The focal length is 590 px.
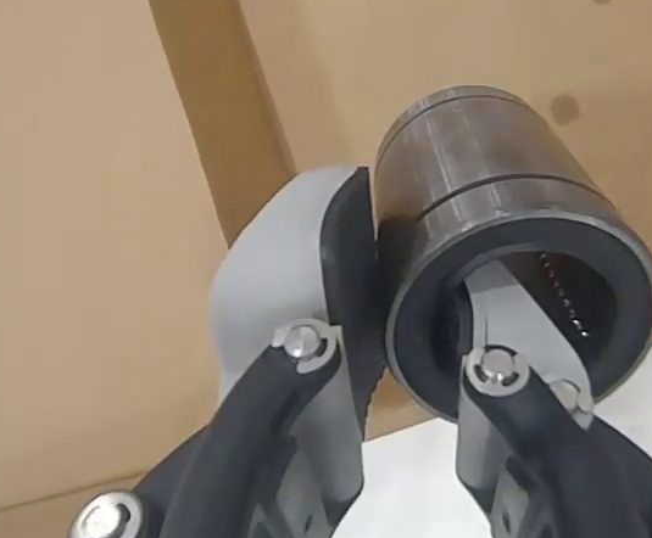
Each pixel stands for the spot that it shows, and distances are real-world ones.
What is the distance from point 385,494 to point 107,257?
0.16m

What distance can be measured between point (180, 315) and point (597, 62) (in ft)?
0.68

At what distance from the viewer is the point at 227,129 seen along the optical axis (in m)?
0.24

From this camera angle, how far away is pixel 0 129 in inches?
10.91

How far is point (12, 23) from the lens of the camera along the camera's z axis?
26.9 cm

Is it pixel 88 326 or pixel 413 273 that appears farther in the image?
pixel 88 326

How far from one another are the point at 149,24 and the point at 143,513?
0.657 feet

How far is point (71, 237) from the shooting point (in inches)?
10.25

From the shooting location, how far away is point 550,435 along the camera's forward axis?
0.08 metres

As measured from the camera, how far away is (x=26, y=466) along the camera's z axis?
0.941 ft

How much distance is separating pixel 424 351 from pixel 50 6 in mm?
235

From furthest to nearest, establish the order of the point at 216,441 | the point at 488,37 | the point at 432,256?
1. the point at 488,37
2. the point at 432,256
3. the point at 216,441

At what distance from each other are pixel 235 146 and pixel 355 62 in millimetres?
74

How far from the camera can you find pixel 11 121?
0.27 metres

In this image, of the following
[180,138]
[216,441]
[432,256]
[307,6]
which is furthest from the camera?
[307,6]

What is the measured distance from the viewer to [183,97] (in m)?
0.23

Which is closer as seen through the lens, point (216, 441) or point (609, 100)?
point (216, 441)

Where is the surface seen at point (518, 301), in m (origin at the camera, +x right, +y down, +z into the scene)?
(0.036, 0.006, 0.107)

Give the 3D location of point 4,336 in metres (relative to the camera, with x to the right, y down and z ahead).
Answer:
(-0.147, 0.030, 0.286)

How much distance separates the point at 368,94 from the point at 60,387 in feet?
0.62

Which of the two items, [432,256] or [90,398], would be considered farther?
[90,398]

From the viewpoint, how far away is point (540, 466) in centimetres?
7.8

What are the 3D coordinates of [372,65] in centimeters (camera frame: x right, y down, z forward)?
(2.2, -9.7, 27.0)
